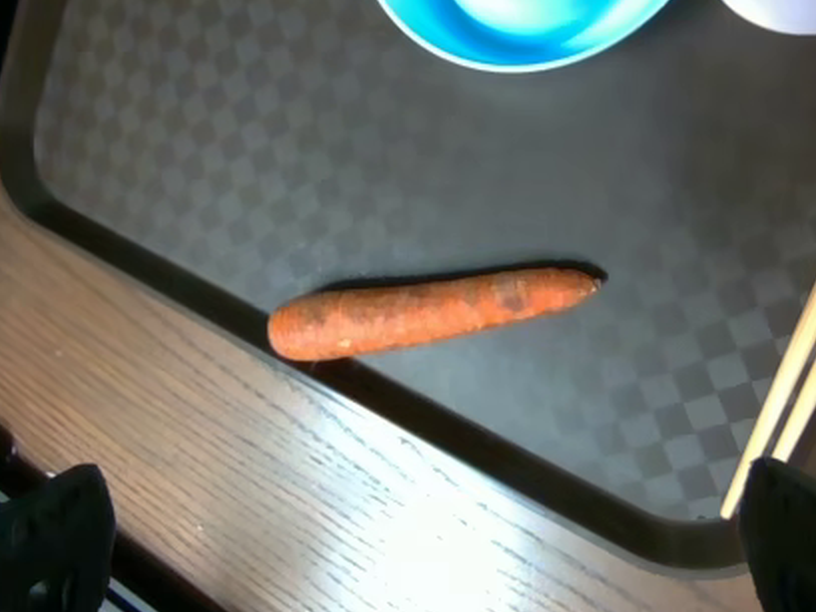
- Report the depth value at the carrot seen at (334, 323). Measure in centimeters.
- 25.9 centimeters
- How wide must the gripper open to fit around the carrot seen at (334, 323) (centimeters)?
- 2.2 centimeters
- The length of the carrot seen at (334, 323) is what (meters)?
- 0.134 meters
